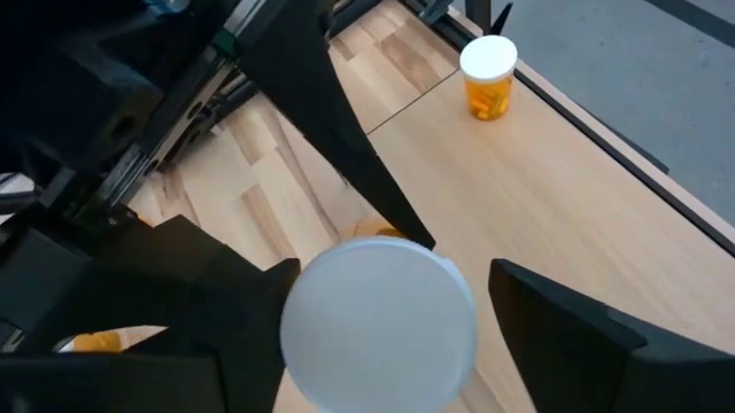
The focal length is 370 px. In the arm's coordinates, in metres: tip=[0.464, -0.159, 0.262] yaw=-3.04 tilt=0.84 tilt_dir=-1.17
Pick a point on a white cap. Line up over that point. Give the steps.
White cap: at (379, 320)
Where the gripper would land: (399, 272)
Gap right in the image ~ -0.001 m
Gap up in the image ~ -0.017 m
Image right, in the arm's axes = (cos(yaw), sin(yaw)) = (cos(-3.04), sin(-3.04)) = (-0.995, -0.101)
Image up, in the arm's axes = (-sin(yaw), cos(yaw)) = (0.101, -0.995)
Move = gap right * image right + gap up * image up = -0.001 * (-0.995, -0.101) + (-0.017) * (0.101, -0.995) = (-0.001, 0.017) m
Goal = tip + move = (0.464, -0.159) + (-0.001, 0.017) = (0.463, -0.142) m
Length of the move = sqrt((-0.001)**2 + 0.017**2) = 0.017 m
Lined up before moving (within 0.02 m)? 0.017 < 0.02, so yes
